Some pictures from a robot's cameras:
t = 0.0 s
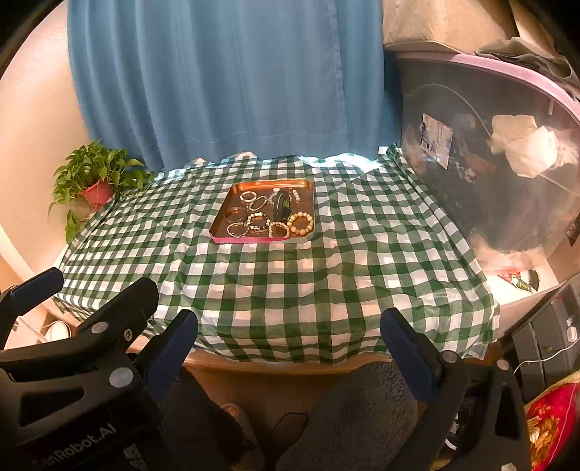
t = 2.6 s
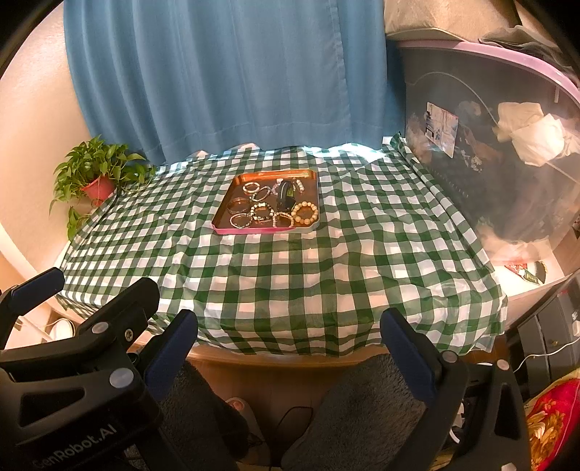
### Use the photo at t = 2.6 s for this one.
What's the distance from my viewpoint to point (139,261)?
Approximately 469mm.

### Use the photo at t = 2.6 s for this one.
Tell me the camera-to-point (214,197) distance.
Looks like 604mm.

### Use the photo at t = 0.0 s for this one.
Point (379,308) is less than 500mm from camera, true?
Yes.

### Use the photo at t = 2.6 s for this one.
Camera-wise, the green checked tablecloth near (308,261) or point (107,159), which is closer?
The green checked tablecloth near (308,261) sits closer.

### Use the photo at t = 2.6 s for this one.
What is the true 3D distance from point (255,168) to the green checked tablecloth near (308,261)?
Roughly 416mm in a straight line.

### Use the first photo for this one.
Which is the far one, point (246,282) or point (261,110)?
Looks like point (261,110).

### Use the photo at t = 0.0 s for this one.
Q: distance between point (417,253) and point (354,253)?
approx 151mm

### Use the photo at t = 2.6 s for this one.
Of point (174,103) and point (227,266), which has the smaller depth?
That's point (227,266).

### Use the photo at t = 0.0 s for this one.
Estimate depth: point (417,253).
Roughly 430mm.

